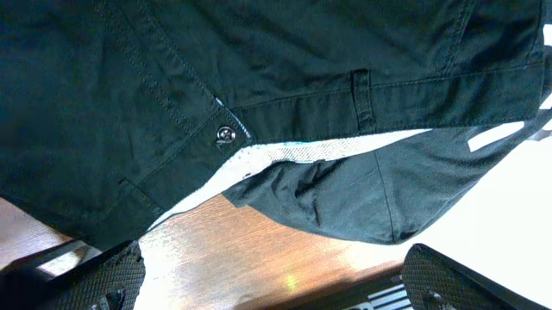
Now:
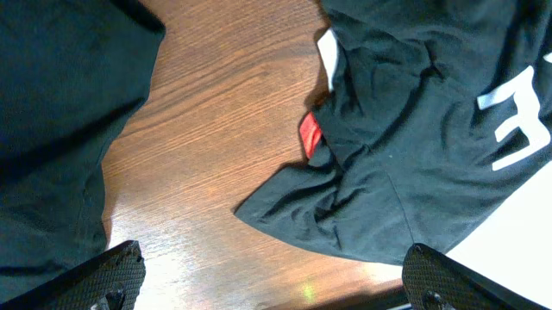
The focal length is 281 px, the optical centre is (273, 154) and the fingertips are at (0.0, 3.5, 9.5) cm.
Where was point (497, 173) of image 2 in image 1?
[474, 151]
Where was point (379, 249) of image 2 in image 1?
[357, 225]
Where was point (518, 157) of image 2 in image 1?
[495, 138]
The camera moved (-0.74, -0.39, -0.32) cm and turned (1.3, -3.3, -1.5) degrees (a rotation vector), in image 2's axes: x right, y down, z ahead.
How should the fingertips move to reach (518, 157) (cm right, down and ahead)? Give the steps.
In image 1: (495, 138)
Lens distortion: small
Without the rotation = (495, 138) rotated by (-1.3, 3.3, 1.5) degrees = (523, 150)
Shift in y = 150 - 157 = -7 px, too small to triangulate
Depth by eye: about 24.5 cm
Right of the camera: about 21.7 cm
Down from the camera: about 0.3 cm
From the fingertips = (right, down, depth) - fingertips = (21.7, 0.3, 24.5) - (0.0, 3.5, 9.5) = (21.7, -3.2, 15.0) cm
Between the fingers? no
